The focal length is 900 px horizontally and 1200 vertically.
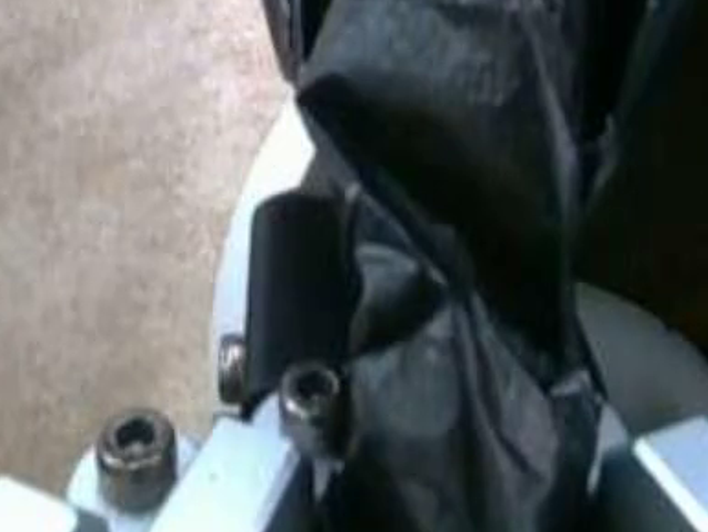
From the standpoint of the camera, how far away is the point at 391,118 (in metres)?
0.099

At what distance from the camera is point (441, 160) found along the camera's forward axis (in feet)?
0.325

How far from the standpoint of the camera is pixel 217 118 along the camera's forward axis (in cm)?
73.7

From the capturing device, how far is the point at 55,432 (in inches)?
21.54

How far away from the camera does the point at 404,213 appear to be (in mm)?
102

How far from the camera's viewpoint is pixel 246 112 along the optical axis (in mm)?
743

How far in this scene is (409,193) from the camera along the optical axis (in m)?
0.102

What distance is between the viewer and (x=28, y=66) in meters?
0.757

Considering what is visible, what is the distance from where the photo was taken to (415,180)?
3.96 inches
